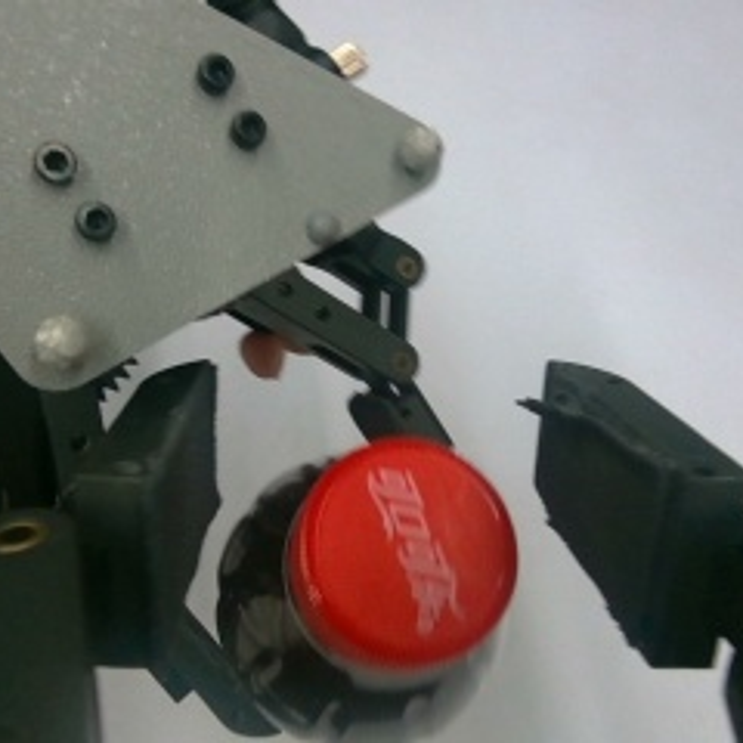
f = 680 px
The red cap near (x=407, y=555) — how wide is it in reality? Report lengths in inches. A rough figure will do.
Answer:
1
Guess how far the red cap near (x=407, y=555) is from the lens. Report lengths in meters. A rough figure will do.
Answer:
0.08
